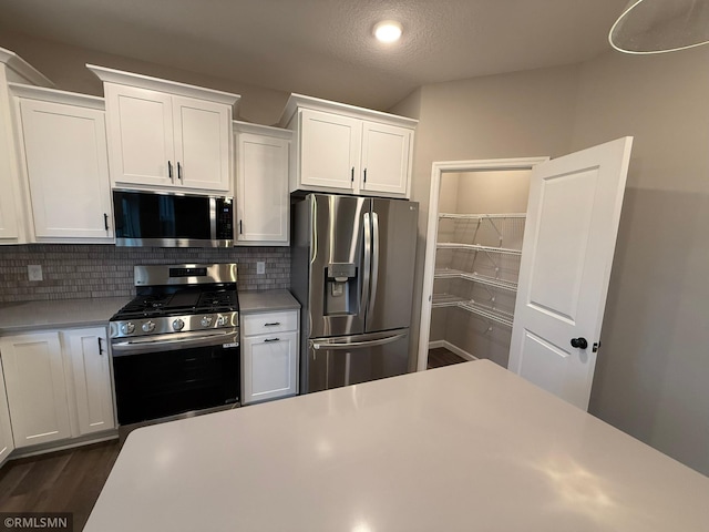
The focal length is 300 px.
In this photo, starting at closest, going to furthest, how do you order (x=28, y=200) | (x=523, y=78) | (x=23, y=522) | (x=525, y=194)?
1. (x=23, y=522)
2. (x=28, y=200)
3. (x=523, y=78)
4. (x=525, y=194)

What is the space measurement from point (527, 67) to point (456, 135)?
24.6 inches

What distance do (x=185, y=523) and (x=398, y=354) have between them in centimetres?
203

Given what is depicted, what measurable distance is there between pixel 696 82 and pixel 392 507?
231 centimetres

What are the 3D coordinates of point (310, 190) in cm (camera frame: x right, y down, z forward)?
(-32, -56, 223)

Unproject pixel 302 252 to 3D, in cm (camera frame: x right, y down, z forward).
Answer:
(-38, -10, 222)

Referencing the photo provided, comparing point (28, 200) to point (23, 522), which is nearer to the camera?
point (23, 522)

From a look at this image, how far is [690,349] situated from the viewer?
152 cm

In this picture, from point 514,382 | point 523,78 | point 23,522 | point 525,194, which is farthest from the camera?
point 525,194

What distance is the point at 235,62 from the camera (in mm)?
2201

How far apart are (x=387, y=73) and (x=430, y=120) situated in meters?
0.48

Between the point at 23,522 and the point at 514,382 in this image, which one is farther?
the point at 23,522

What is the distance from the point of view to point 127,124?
1892 millimetres

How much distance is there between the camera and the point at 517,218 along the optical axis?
2.90 m

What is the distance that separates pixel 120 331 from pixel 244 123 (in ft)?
5.37

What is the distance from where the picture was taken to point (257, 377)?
7.38 feet

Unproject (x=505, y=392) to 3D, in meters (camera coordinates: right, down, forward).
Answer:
(0.55, 0.46, 1.08)

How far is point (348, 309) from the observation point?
222 centimetres

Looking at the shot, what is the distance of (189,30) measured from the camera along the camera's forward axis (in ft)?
6.07

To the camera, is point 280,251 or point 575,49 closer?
point 575,49

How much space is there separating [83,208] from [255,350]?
4.80ft

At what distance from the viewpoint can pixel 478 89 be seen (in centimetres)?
233

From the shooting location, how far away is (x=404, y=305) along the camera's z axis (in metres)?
2.41
